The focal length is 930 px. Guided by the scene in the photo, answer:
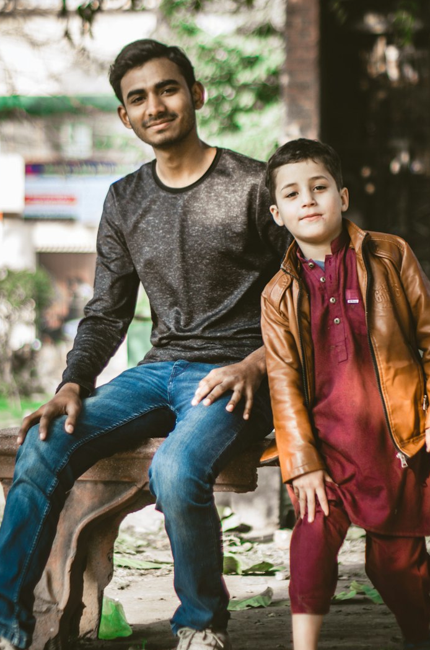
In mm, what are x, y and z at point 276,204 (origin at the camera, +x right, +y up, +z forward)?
(200, 393, 3046)

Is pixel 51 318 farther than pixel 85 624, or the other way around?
pixel 51 318

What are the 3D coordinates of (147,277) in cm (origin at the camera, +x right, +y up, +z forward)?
(-24, 17, 335)

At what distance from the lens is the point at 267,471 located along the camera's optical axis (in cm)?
515

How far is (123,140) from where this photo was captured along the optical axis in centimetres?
1311

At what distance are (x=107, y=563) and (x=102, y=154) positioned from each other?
20.9m

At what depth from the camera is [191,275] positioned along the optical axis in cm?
325

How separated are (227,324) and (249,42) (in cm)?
851

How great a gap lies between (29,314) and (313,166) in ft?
36.2

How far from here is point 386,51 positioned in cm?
941

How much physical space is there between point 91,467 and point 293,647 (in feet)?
2.77

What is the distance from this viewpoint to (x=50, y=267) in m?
24.1

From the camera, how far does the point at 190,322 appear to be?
3.27 meters

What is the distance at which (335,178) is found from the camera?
2941 mm

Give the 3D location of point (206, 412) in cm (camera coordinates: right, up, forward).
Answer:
(-3, -26, 285)

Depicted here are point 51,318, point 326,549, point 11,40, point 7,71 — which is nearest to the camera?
point 326,549

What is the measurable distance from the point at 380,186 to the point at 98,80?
49.1 ft

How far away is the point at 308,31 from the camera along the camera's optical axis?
894 cm

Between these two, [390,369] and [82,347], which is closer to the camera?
[390,369]

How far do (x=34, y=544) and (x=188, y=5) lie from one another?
9.13 meters

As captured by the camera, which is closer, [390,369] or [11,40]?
[390,369]

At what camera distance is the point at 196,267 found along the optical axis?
3242mm

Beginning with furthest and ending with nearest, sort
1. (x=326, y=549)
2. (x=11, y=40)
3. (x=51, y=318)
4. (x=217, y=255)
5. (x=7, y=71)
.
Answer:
(x=51, y=318), (x=11, y=40), (x=7, y=71), (x=217, y=255), (x=326, y=549)
